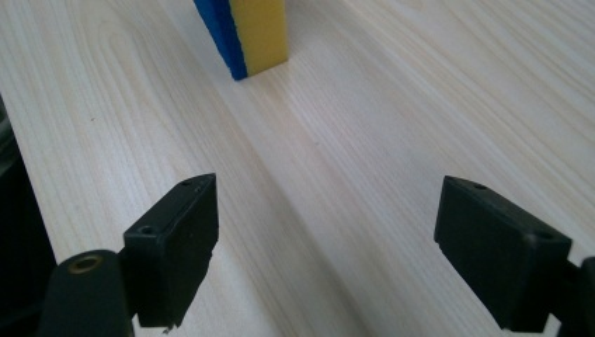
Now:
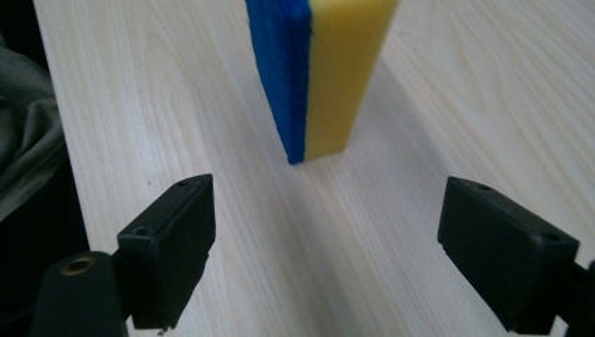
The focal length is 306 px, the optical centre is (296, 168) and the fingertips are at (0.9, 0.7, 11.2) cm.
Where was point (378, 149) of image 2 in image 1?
[321, 54]
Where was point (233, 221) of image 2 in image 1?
[188, 150]
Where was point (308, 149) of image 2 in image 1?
[249, 67]
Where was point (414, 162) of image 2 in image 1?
[359, 61]
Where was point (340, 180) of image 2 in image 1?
[288, 89]
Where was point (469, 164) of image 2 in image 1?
[414, 55]
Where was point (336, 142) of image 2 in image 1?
[276, 55]
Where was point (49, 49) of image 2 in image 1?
out of view
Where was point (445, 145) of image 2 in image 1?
[387, 41]
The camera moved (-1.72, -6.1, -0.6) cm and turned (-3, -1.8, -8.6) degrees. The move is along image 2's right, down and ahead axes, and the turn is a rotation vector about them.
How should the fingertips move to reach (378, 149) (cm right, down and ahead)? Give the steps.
Same point in image 1: (321, 54)
Lens distortion: small
With the camera's turn undone = (321, 54) rotated by (3, 1.8, 8.6) degrees = (350, 41)
Shift in y = 41 - 149 = -108 px
Pixels from centre = 41 - 168 = -127 px
Depth = (focal length * move down - pixels from centre * move ahead) / shift = (306 * (-6.1) - (-127) * (-0.6)) / (-108) = (-1866.6 - 76.2) / (-108) = -1942.8 / (-108) = 18.0 cm
Right of the camera = (x - centre x) * depth / focal length = (378 - 296) * 18.0 / 306 = 4.8 cm
Down from the camera = (y - centre y) * depth / focal length = (149 - 168) * 18.0 / 306 = -1.1 cm
Offset = (right, down, depth) - fingertips = (4.8, -1.1, 18.0) - (0.9, 0.7, 11.2) = (3.9, -1.8, 6.8) cm
If I closed now, would that point be between the fingertips? no
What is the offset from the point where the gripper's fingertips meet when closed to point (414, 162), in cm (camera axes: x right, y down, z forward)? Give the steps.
Same point in image 1: (359, 61)
Lens distortion: small
With the camera's turn undone = (359, 61) rotated by (3, 1.8, 8.6) degrees = (387, 54)
Shift in y = 54 - 162 = -108 px
Pixels from centre = 54 - 168 = -114 px
Depth = (focal length * move down - pixels from centre * move ahead) / shift = (306 * (-6.1) - (-114) * (-0.6)) / (-108) = (-1866.6 - 68.4) / (-108) = -1935 / (-108) = 17.9 cm
Right of the camera = (x - centre x) * depth / focal length = (414 - 296) * 17.9 / 306 = 6.9 cm
Down from the camera = (y - centre y) * depth / focal length = (162 - 168) * 17.9 / 306 = -0.4 cm
Offset = (right, down, depth) - fingertips = (6.9, -0.4, 17.9) - (0.9, 0.7, 11.2) = (6.0, -1.1, 6.7) cm
If I closed now, would that point be between the fingertips? no
